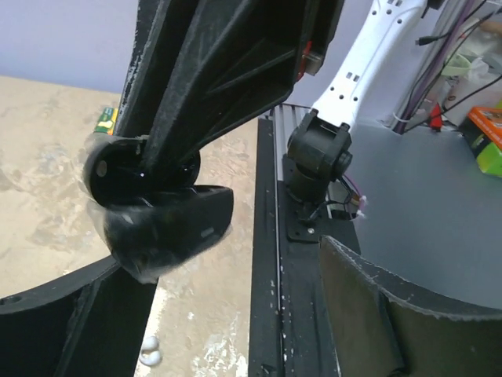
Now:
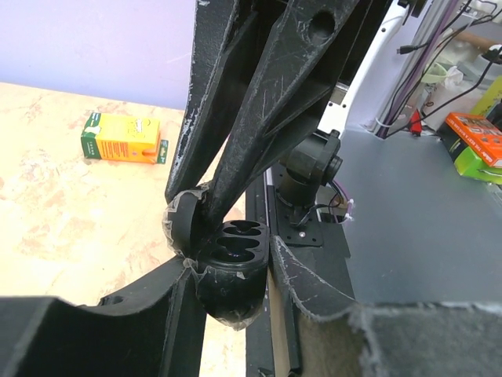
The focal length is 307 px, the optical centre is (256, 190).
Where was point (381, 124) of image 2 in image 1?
[399, 119]
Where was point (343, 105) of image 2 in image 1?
[355, 98]
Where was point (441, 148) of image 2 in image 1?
[462, 144]
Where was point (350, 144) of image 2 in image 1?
[364, 140]
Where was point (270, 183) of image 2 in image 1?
[280, 178]
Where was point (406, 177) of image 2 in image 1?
[424, 173]
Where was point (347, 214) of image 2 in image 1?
[359, 211]
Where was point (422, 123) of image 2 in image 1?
[443, 118]
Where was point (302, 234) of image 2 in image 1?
[311, 230]
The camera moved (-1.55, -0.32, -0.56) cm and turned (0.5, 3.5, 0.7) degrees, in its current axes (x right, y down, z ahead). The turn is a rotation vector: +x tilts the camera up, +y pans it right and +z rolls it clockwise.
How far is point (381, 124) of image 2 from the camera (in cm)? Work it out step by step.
Same point in image 1: (399, 119)
Lens distortion: small
Without the rotation = (399, 119) rotated by (-0.5, -3.5, -0.7) degrees = (376, 122)
Shift in x = 376 − 381 = -5 px, too small to triangulate
Depth ≈ 74.0 cm
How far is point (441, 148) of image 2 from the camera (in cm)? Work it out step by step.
Same point in image 1: (462, 144)
Lens distortion: small
Without the rotation = (462, 144) rotated by (-0.5, -3.5, -0.7) degrees = (435, 146)
Shift in x = 435 − 441 = -6 px, too small to triangulate
Depth ≈ 77.1 cm
